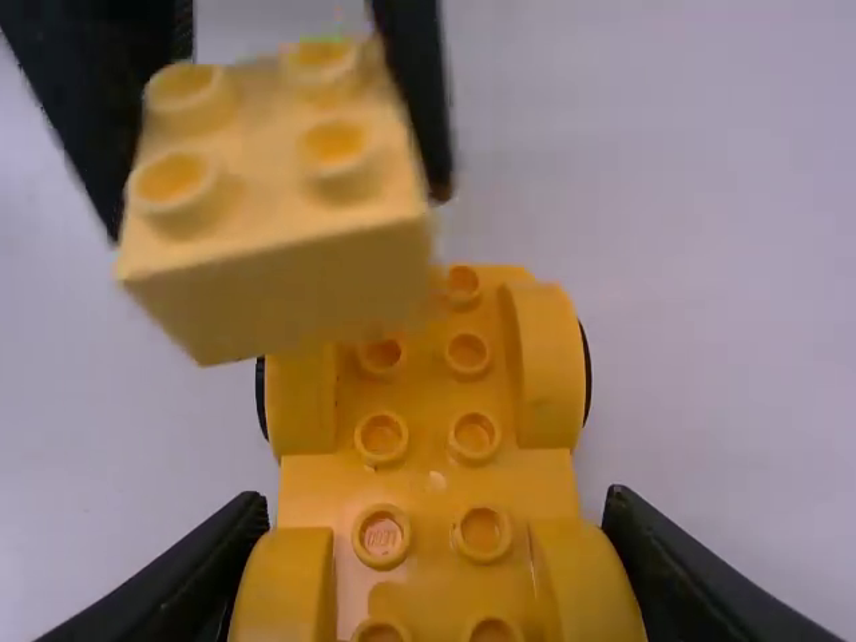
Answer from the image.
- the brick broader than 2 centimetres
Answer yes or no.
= Yes
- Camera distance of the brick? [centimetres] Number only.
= 5.4
